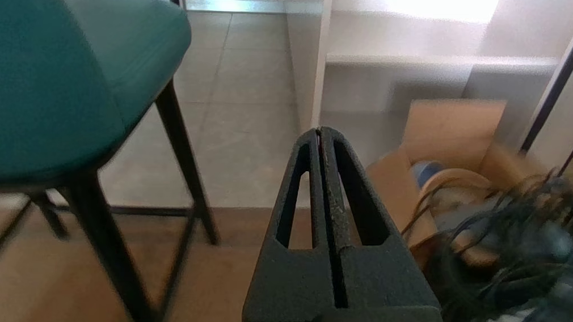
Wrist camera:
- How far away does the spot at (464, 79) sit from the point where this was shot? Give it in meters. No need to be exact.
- 1.22 m
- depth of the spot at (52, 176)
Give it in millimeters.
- 340 mm
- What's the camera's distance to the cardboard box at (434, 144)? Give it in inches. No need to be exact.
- 37 in
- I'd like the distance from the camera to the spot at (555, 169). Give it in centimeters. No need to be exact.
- 86 cm
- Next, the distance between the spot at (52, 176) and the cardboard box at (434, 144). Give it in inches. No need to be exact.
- 34 in
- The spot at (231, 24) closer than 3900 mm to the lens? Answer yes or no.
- yes
